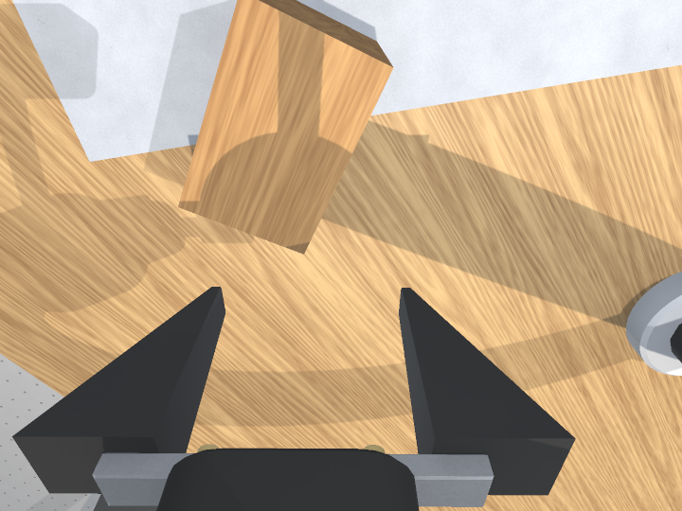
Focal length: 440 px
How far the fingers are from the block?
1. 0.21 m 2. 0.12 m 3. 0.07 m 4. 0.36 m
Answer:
3
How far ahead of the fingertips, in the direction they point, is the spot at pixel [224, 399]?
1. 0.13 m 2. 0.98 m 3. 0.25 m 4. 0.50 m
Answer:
1
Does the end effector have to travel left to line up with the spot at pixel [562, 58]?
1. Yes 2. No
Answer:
2
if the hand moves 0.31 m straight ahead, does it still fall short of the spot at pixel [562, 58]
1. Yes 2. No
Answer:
2
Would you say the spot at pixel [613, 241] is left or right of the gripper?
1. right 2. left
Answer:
1
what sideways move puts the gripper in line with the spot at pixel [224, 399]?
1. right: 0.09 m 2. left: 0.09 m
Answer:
2
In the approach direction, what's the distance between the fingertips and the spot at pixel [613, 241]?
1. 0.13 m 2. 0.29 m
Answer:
1
